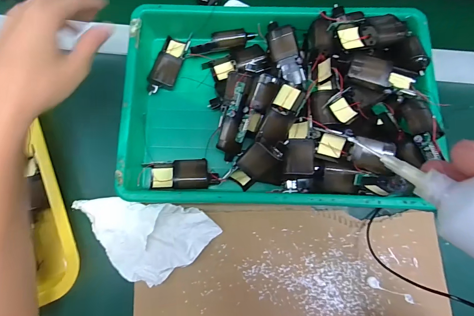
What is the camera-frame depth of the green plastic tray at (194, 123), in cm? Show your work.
Opposite edges: (127, 50), (431, 55)
Actual size across the view: about 38.5 cm
Size in pixels = sqrt((431 - 127)^2 + (55 - 50)^2) = 304 px
Focal length: about 290 px
Distance from the camera = focal length * actual size / size in pixels = 290 * 38.5 / 304 = 36.7 cm
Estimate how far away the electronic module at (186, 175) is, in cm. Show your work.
Opposite edges: (141, 180), (218, 174)
Actual size across the view: about 9.9 cm
Size in pixels = sqrt((218 - 141)^2 + (180 - 174)^2) = 77 px
Distance from the camera = focal length * actual size / size in pixels = 290 * 9.9 / 77 = 37.3 cm
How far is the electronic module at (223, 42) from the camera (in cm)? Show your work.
Opposite edges: (189, 47), (257, 34)
Actual size across the view: about 9.3 cm
Size in pixels = sqrt((257 - 189)^2 + (47 - 34)^2) = 69 px
Distance from the camera = focal length * actual size / size in pixels = 290 * 9.3 / 69 = 39.1 cm
